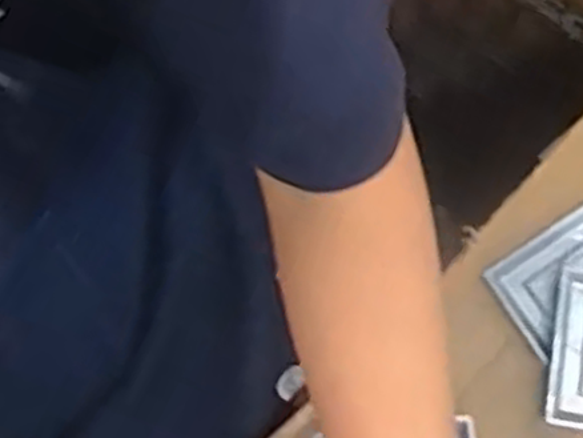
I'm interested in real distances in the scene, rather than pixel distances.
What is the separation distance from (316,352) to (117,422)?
19.1cm

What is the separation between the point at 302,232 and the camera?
0.386 meters

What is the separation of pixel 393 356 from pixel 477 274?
0.568 feet

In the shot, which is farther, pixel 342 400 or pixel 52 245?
pixel 52 245

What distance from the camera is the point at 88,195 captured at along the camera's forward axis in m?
0.524

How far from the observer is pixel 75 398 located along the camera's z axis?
20.99 inches

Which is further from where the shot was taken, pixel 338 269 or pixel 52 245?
pixel 52 245

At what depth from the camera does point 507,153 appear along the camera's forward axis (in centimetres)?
88.9

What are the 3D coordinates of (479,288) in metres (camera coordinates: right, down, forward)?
(0.111, 0.041, 0.535)

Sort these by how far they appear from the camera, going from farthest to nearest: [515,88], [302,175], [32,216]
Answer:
[515,88], [32,216], [302,175]

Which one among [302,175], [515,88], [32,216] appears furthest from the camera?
[515,88]

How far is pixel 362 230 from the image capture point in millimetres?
379

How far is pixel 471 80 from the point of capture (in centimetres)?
91.4

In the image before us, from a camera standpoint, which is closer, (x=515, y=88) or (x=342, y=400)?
(x=342, y=400)

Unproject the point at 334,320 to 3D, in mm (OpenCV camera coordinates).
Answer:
(18, 42, 386)

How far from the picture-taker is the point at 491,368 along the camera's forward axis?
525 millimetres

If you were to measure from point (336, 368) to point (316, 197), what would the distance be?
71 mm

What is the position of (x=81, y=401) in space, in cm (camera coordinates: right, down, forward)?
(-11.5, 10.1, 53.4)

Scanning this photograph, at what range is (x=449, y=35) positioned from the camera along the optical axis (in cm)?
92.3

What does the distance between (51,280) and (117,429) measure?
0.092 m

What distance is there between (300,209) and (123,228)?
175 mm

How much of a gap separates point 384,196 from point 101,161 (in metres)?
0.202

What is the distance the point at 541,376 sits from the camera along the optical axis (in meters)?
0.519
